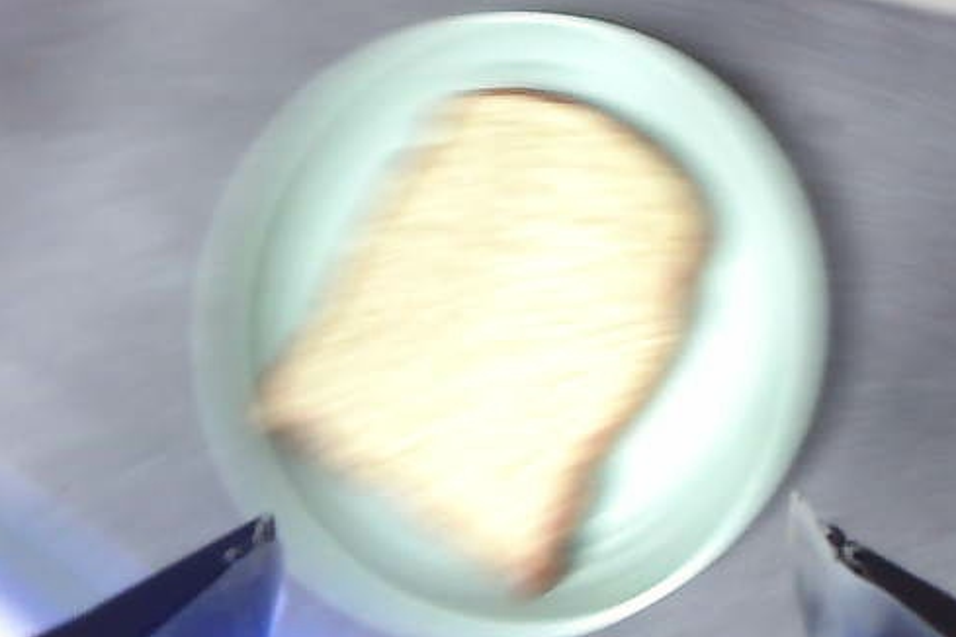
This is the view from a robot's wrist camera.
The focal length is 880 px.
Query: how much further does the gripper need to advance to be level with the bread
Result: about 0.150 m
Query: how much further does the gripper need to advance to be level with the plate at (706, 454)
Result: about 0.128 m
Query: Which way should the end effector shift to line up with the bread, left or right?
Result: left
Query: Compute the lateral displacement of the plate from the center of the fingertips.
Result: right: 0.051 m
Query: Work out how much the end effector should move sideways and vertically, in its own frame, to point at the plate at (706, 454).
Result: right: 0.051 m, down: 0.050 m
